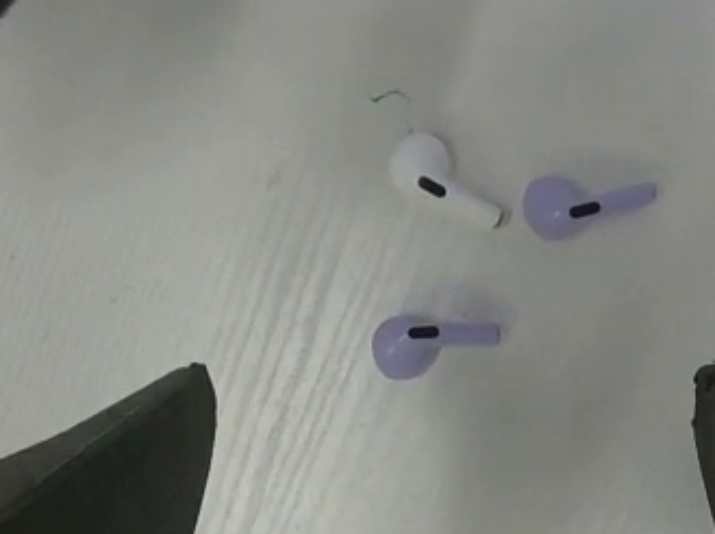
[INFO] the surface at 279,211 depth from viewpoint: 23.9 centimetres
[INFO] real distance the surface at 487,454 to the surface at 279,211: 8.7 centimetres
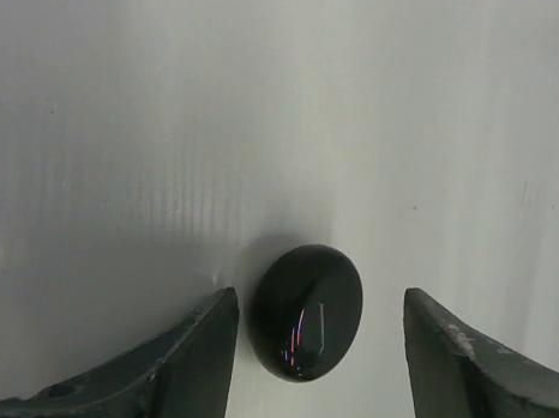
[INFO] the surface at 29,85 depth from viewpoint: 10.6 centimetres
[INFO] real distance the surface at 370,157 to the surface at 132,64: 10.6 centimetres
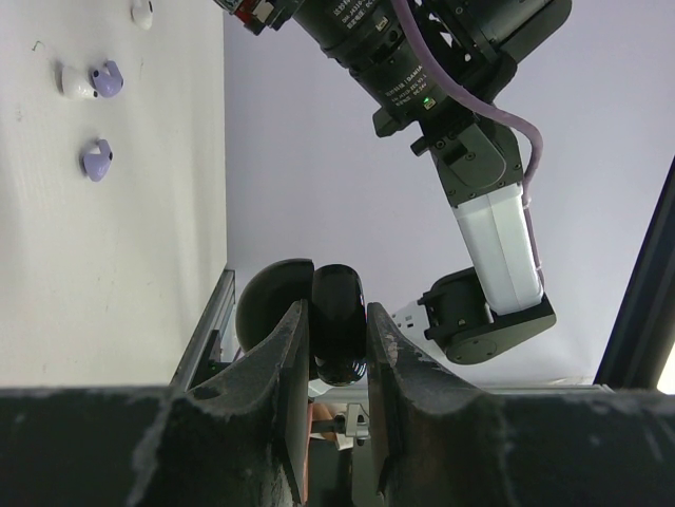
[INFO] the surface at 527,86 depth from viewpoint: 77.9 centimetres
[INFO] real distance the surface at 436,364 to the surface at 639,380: 278.8 centimetres
